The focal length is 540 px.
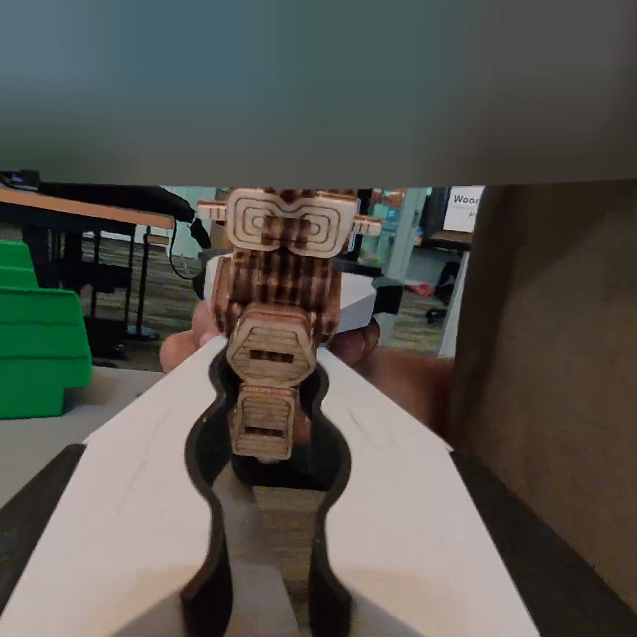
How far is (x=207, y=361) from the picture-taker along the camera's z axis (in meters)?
0.118

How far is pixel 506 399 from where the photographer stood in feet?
0.731

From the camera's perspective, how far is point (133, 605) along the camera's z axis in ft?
0.202

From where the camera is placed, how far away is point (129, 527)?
0.240 ft

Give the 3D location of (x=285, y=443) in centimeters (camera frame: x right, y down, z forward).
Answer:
(-0.9, 3.2, 12.8)

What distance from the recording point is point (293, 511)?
33.3 cm

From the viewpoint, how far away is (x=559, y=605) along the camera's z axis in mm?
66

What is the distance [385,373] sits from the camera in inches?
13.01

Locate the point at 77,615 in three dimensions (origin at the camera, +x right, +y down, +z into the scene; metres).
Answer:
(-0.030, 0.037, 0.060)

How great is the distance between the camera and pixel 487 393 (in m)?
0.239

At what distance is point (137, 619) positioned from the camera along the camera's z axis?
0.060 m
